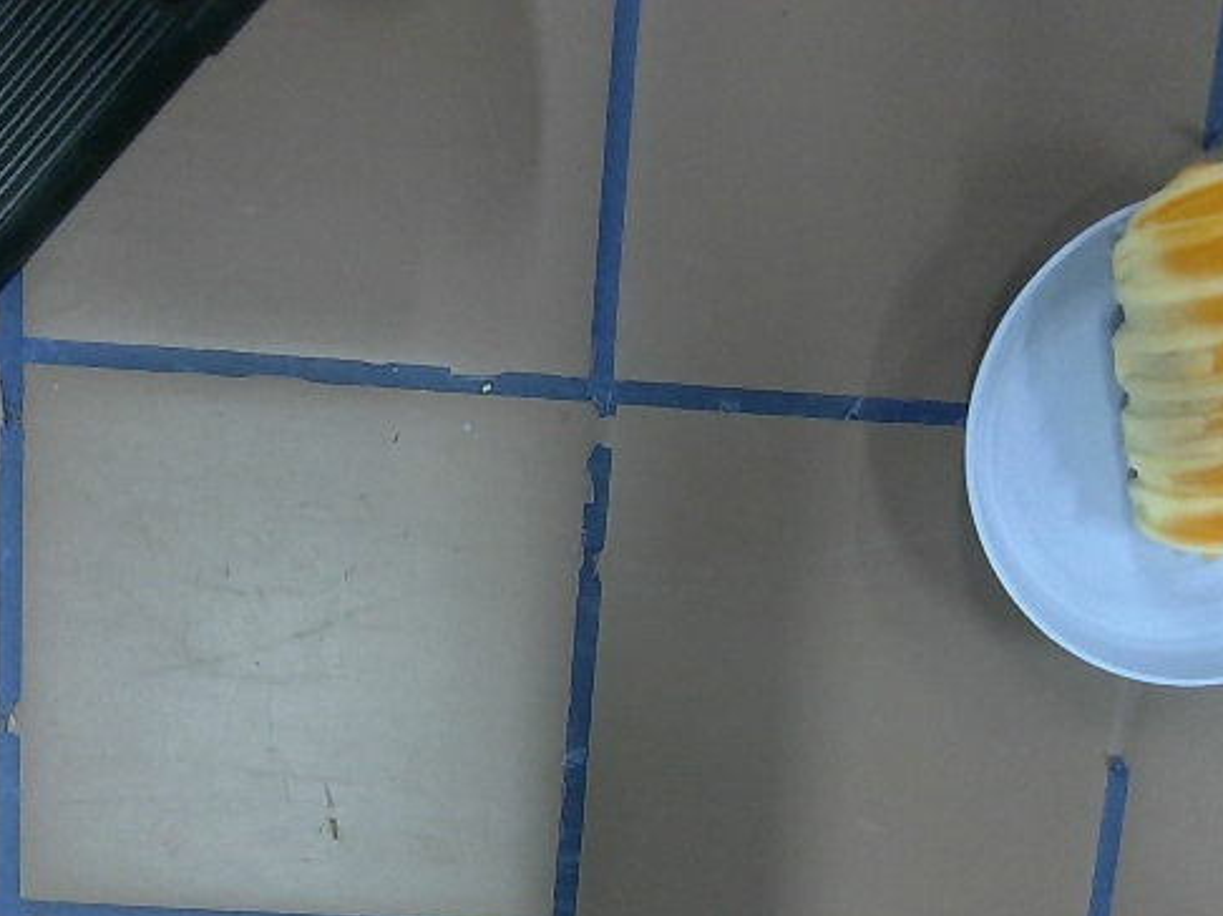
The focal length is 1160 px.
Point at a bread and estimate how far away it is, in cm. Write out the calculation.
Location: (1209, 262)
Edge pixels: (1205, 166), (1214, 555)
Apparent size = sqrt((1214 - 1205)^2 + (555 - 166)^2) = 389 px
Real size ≈ 14.8 cm
Distance from the camera = focal length * real size / apparent size = 1160 * 14.8 / 389 = 44.1 cm
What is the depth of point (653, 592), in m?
0.493
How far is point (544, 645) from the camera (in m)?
0.494
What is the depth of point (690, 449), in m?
0.484
